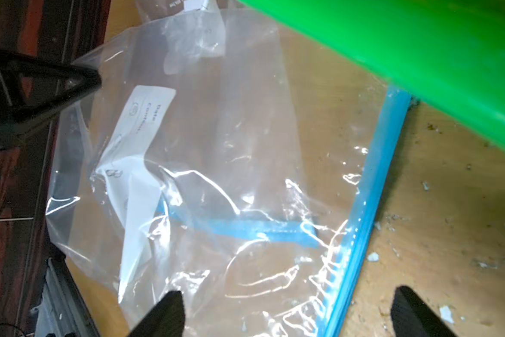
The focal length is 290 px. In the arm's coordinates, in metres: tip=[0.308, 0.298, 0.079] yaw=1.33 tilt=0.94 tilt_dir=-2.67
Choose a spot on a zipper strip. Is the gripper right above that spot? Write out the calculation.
Zipper strip: pixel (353, 242)
Where the gripper would land: (376, 269)
Offset right in the image: about -0.011 m
Offset up in the image: about 0.012 m
Image right, in the arm's axes = (cos(yaw), sin(yaw)) = (cos(1.33), sin(1.33)) = (0.238, 0.971)
Image up, in the arm's axes = (-sin(yaw), cos(yaw)) = (-0.971, 0.238)
Move = offset right * image right + offset up * image up = -0.011 * (0.238, 0.971) + 0.012 * (-0.971, 0.238) = (-0.014, -0.008) m
Target = tip + move = (0.308, 0.298) + (-0.014, -0.008) = (0.294, 0.290) m
Length of the move = sqrt((-0.014)^2 + (-0.008)^2) = 0.016 m
Lined up (within 0.02 m)? 0.016 < 0.02, so yes
